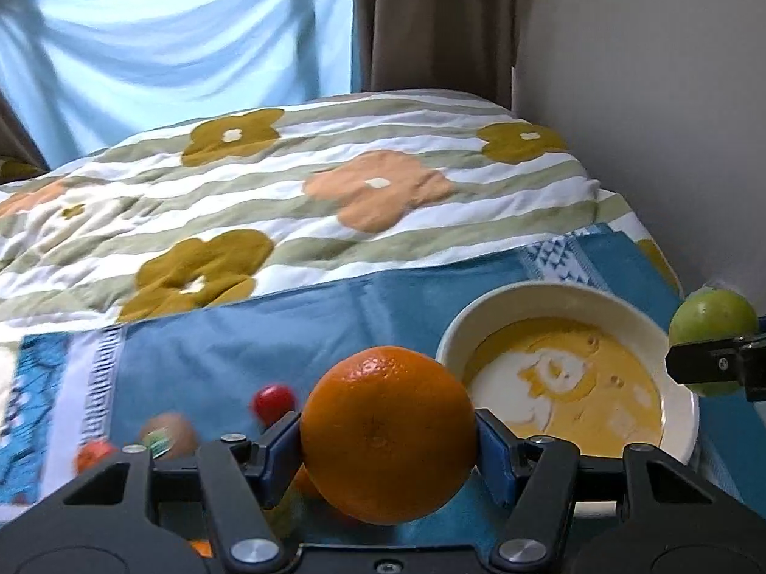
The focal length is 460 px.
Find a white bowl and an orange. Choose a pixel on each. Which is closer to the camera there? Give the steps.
White bowl: pixel (513, 303), depth ≈ 36.3 cm
Orange: pixel (388, 427), depth ≈ 12.3 cm
Compare the depths: 12.3 < 36.3
Closer: orange
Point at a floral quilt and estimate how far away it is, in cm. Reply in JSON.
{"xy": [222, 210], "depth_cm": 83.8}
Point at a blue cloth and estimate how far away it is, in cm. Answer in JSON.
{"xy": [100, 56], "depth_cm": 110.2}
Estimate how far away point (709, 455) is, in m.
0.278
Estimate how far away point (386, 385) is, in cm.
12.6
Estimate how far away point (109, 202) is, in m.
0.888
